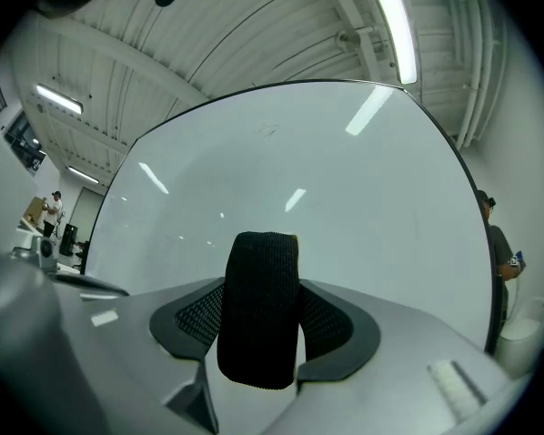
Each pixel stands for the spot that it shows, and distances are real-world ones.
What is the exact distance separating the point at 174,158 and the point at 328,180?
0.349 m

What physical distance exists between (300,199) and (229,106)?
13.83 inches

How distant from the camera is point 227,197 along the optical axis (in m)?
0.202

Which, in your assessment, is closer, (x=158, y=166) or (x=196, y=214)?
(x=196, y=214)

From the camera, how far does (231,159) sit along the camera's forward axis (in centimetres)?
23.0

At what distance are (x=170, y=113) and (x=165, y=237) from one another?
226.5 cm

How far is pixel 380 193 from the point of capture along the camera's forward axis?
0.513 feet

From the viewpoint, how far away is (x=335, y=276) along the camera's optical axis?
0.137 m

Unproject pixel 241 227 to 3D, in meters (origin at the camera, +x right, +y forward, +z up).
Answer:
(-0.041, 0.179, -0.013)

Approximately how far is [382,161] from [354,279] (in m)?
0.177

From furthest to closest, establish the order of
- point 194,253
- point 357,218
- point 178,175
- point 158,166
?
point 158,166, point 178,175, point 194,253, point 357,218

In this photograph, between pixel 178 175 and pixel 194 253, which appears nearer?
pixel 194 253

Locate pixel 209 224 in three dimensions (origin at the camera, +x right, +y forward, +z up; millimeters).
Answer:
(-92, 191, -10)

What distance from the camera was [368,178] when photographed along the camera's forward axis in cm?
16.7

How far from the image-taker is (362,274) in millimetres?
130

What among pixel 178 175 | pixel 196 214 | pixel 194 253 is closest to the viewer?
pixel 194 253

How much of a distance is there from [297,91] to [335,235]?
36.7cm

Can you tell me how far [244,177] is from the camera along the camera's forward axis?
0.208m

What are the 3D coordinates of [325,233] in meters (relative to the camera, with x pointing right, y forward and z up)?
(0.062, 0.155, -0.019)

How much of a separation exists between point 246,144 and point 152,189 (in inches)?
9.83

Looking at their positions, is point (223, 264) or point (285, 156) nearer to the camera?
point (223, 264)

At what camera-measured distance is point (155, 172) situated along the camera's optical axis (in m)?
0.286

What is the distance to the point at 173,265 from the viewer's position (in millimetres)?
180
